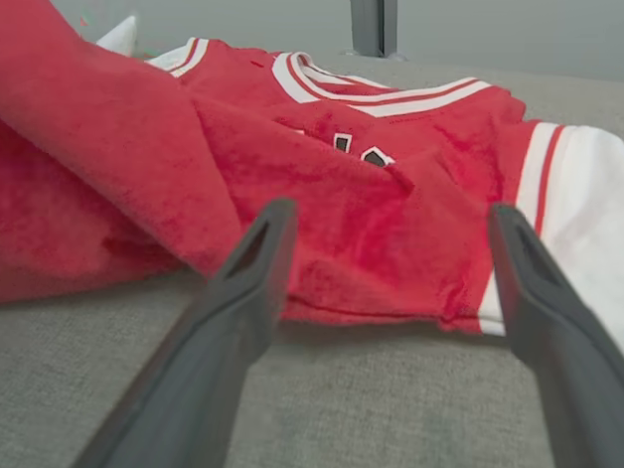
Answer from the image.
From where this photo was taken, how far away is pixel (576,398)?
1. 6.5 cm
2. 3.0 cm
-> 1.
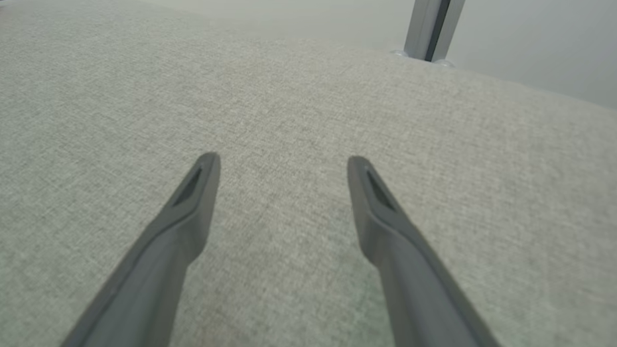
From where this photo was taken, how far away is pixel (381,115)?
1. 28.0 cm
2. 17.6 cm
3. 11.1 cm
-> 2.
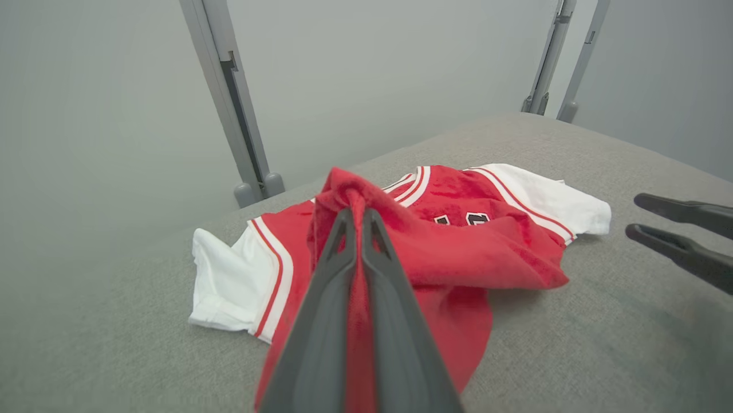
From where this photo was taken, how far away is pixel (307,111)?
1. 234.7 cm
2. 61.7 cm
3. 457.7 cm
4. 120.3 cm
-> 2.
